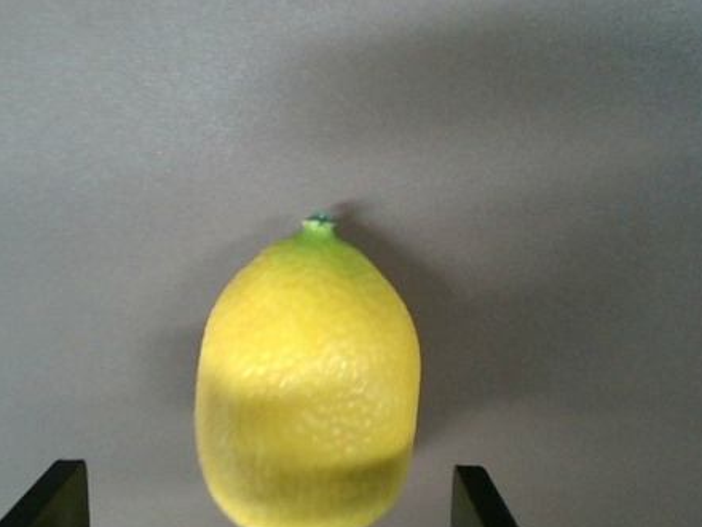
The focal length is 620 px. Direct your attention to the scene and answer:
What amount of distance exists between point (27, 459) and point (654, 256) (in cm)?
23.0

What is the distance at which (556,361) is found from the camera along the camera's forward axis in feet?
0.664

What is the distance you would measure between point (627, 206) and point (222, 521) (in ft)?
0.580

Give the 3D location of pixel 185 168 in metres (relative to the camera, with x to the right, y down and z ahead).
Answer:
(-0.052, -0.030, 0.192)

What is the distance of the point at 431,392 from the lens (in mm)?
208

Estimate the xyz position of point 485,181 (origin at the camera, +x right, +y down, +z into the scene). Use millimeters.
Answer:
(40, -25, 188)

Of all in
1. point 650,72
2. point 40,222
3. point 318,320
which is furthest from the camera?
point 40,222

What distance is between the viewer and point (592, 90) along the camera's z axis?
17.9 centimetres

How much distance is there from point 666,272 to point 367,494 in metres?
0.112

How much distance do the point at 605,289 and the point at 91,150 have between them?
0.166 metres

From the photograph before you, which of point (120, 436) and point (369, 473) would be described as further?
point (120, 436)

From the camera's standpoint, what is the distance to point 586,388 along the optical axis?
0.204 meters

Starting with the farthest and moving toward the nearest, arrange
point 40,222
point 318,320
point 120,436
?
point 120,436
point 40,222
point 318,320

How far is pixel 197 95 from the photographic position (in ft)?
0.607

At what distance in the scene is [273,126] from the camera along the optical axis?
0.187 m

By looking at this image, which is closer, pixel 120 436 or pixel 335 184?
pixel 335 184

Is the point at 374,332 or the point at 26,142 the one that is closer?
the point at 374,332

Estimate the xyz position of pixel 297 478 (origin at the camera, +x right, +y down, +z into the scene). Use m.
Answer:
(-0.013, 0.053, 0.151)

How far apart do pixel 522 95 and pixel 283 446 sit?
0.385 feet

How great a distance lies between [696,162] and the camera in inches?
7.19

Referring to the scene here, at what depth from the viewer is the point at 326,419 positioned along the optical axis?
150 millimetres

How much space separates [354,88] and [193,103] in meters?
0.049

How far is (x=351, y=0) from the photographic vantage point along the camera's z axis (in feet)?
0.575
